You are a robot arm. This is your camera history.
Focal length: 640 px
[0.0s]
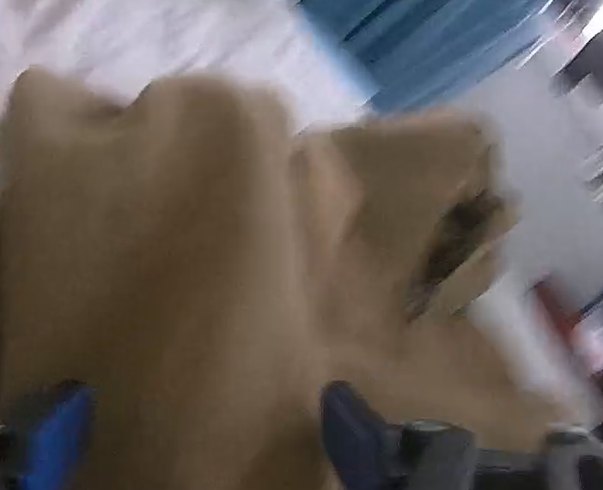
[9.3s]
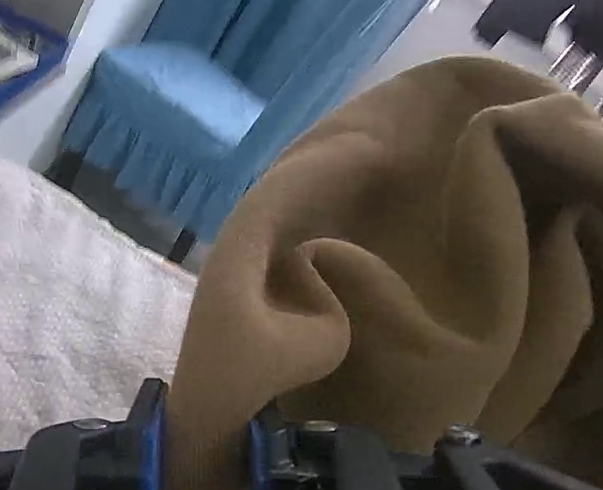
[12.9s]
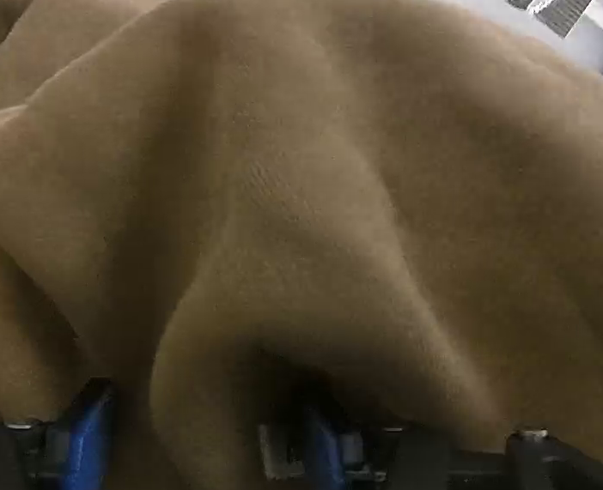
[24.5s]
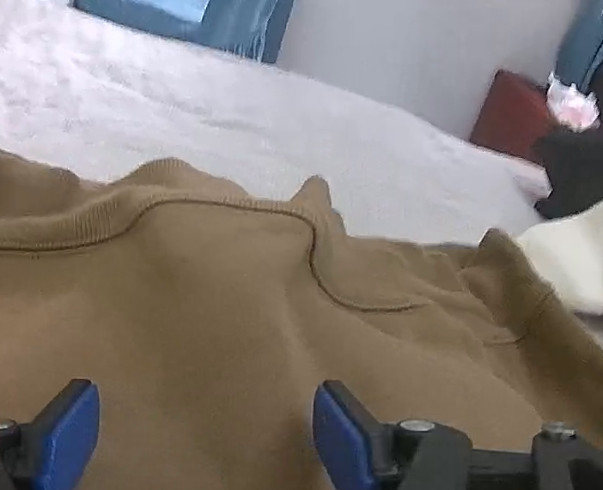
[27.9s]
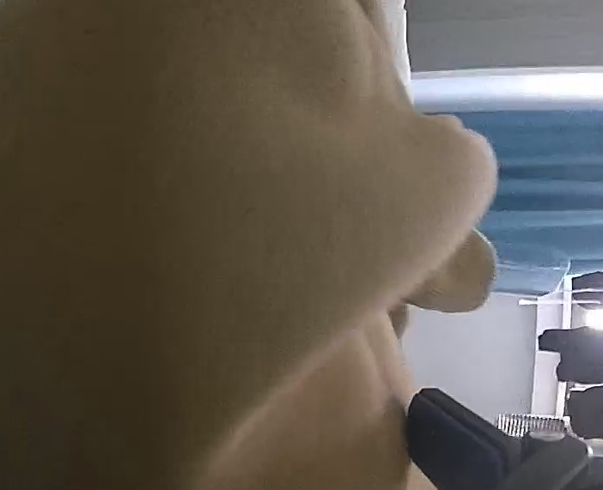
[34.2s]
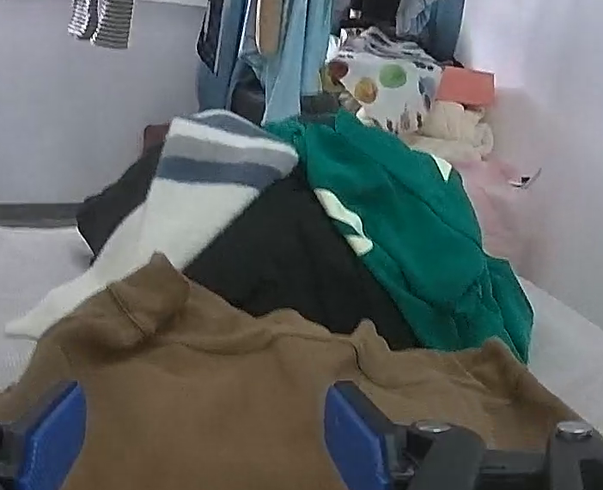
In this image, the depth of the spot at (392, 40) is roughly 1991 millimeters.
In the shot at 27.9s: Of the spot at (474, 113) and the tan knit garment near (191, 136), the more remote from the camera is the spot at (474, 113).
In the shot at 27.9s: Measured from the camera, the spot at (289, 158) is 88 millimeters away.
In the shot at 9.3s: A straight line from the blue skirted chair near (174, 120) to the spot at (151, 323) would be 856 millimeters long.
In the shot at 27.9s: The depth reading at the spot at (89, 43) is 84 millimeters.
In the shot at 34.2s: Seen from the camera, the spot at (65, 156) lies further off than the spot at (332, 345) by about 1963 millimeters.
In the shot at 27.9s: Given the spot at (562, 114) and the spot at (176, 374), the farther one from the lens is the spot at (562, 114).
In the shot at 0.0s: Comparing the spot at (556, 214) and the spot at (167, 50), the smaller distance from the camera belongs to the spot at (167, 50).
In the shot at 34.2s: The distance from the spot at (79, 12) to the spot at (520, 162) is 1672 millimeters.
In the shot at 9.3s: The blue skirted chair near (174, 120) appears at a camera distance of 1276 millimeters.
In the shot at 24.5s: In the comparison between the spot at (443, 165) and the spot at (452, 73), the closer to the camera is the spot at (443, 165).
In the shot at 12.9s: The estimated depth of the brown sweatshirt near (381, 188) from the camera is 118 millimeters.
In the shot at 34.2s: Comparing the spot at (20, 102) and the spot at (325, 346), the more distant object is the spot at (20, 102).
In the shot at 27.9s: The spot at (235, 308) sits 84 millimeters from the camera.
